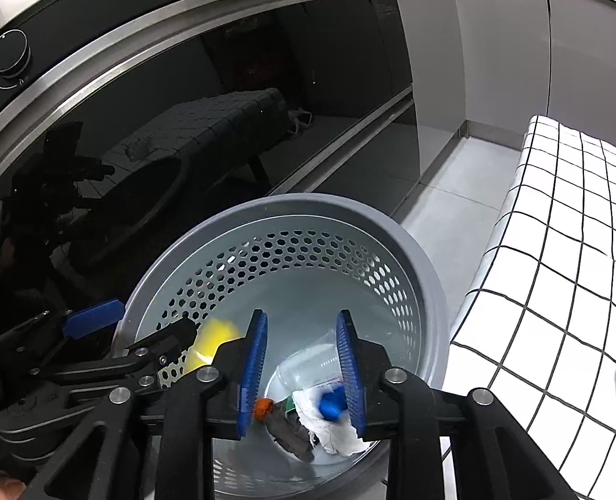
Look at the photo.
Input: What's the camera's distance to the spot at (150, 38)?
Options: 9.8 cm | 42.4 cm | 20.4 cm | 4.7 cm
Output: 20.4 cm
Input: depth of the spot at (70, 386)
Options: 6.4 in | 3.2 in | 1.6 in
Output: 3.2 in
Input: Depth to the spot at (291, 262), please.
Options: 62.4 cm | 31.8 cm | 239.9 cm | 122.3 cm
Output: 31.8 cm
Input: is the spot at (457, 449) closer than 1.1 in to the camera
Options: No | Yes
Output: No
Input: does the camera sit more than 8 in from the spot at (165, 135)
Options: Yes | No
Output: Yes
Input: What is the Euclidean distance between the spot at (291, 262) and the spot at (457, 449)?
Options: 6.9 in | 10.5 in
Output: 10.5 in
